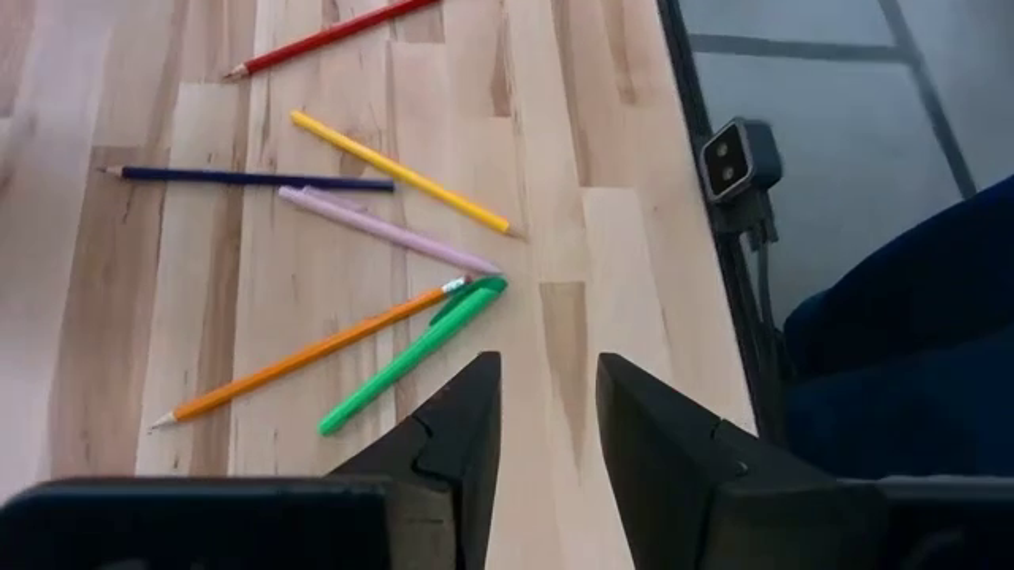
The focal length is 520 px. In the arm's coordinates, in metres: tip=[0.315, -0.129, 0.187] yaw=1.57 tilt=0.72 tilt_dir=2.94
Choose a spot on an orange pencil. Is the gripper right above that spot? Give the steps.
Orange pencil: at (187, 410)
Where the gripper would land: (468, 442)
Offset right in the picture: about -0.154 m
Offset up in the picture: about 0.014 m
Picture right, in the arm's axes = (cos(yaw), sin(yaw)) = (cos(1.57), sin(1.57)) = (0.001, 1.000)
Picture up, in the arm's axes = (-sin(yaw), cos(yaw)) = (-1.000, 0.001)
Move = offset right * picture right + offset up * picture up = -0.154 * (0.001, 1.000) + 0.014 * (-1.000, 0.001) = (-0.014, -0.154) m
New position = tip + move = (0.315, -0.129) + (-0.014, -0.154) = (0.301, -0.283) m
Distance to move = sqrt((-0.014)^2 + (-0.154)^2) = 0.155 m
Lined up (within 0.02 m)? 0.155 >= 0.02, so no
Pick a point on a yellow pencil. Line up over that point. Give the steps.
Yellow pencil: at (385, 165)
Where the gripper would land: (468, 442)
Offset right in the picture: about -0.062 m
Offset up in the picture: about 0.176 m
Picture right, in the arm's axes = (cos(yaw), sin(yaw)) = (cos(1.57), sin(1.57)) = (0.001, 1.000)
Picture up, in the arm's axes = (-sin(yaw), cos(yaw)) = (-1.000, 0.001)
Move = offset right * picture right + offset up * picture up = -0.062 * (0.001, 1.000) + 0.176 * (-1.000, 0.001) = (-0.176, -0.062) m
New position = tip + move = (0.315, -0.129) + (-0.176, -0.062) = (0.139, -0.191) m
Distance to move = sqrt((-0.176)^2 + (-0.062)^2) = 0.187 m
Lined up to begin with (within 0.02 m)? 0.187 >= 0.02, so no
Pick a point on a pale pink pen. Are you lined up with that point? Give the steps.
Pale pink pen: at (343, 211)
Where the gripper would land: (468, 442)
Offset right in the picture: about -0.085 m
Offset up in the picture: about 0.139 m
Picture right, in the arm's axes = (cos(yaw), sin(yaw)) = (cos(1.57), sin(1.57)) = (0.001, 1.000)
Picture up, in the arm's axes = (-sin(yaw), cos(yaw)) = (-1.000, 0.001)
Move = offset right * picture right + offset up * picture up = -0.085 * (0.001, 1.000) + 0.139 * (-1.000, 0.001) = (-0.139, -0.085) m
New position = tip + move = (0.315, -0.129) + (-0.139, -0.085) = (0.176, -0.214) m
Distance to move = sqrt((-0.139)^2 + (-0.085)^2) = 0.163 m
Lined up (within 0.02 m)? 0.163 >= 0.02, so no
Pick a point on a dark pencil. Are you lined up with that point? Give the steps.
Dark pencil: at (135, 173)
Where the gripper would land: (468, 442)
Offset right in the picture: about -0.209 m
Offset up in the picture: about 0.154 m
Picture right, in the arm's axes = (cos(yaw), sin(yaw)) = (cos(1.57), sin(1.57)) = (0.001, 1.000)
Picture up, in the arm's axes = (-sin(yaw), cos(yaw)) = (-1.000, 0.001)
Move = offset right * picture right + offset up * picture up = -0.209 * (0.001, 1.000) + 0.154 * (-1.000, 0.001) = (-0.154, -0.209) m
New position = tip + move = (0.315, -0.129) + (-0.154, -0.209) = (0.161, -0.338) m
Distance to move = sqrt((-0.154)^2 + (-0.209)^2) = 0.260 m
Lined up (within 0.02 m)? 0.260 >= 0.02, so no
